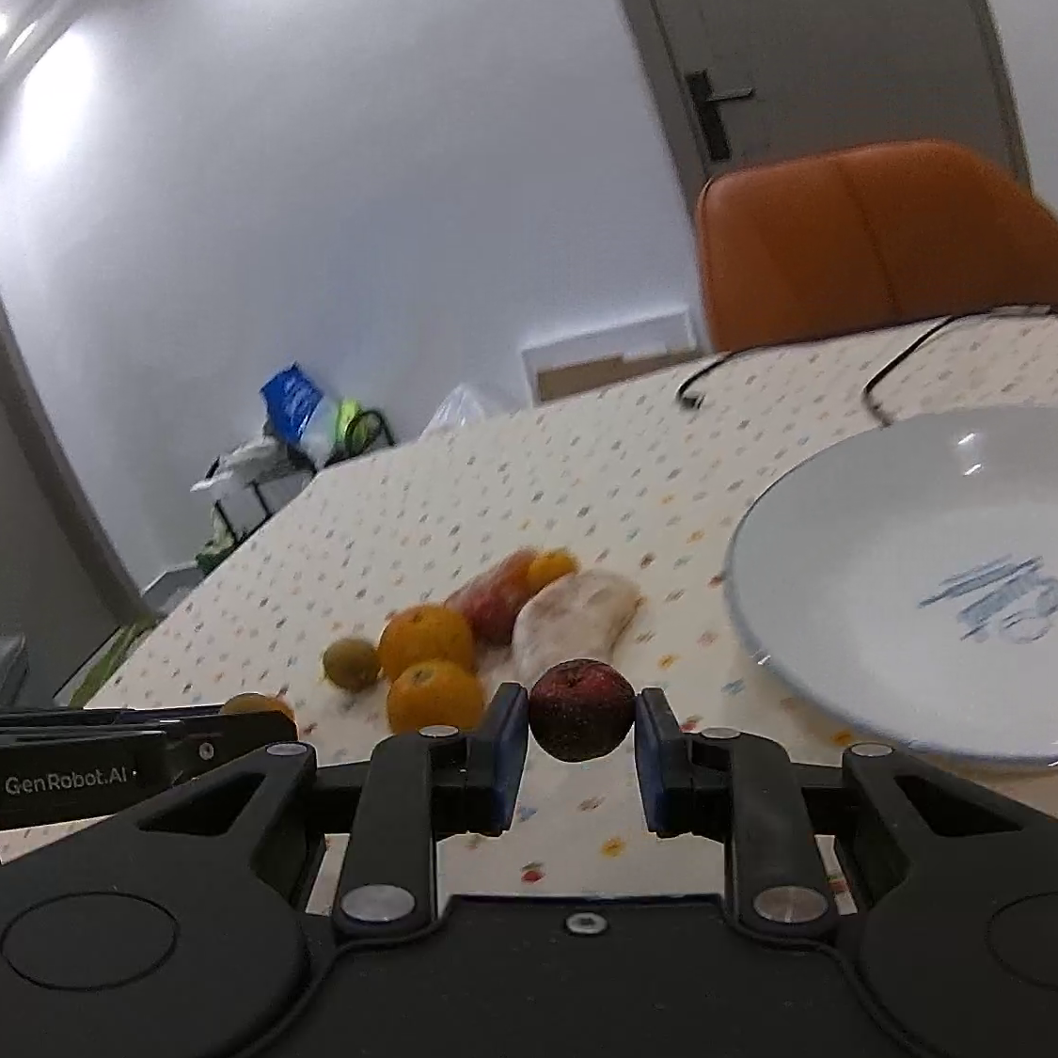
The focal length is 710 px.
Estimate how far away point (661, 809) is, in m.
0.095
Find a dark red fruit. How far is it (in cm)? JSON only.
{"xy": [578, 703], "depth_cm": 13.1}
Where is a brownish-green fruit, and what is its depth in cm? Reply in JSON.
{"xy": [349, 661], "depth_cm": 30.5}
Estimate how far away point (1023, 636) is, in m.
0.207
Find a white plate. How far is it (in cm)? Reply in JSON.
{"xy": [1018, 585], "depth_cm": 22.8}
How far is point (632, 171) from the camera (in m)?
1.546
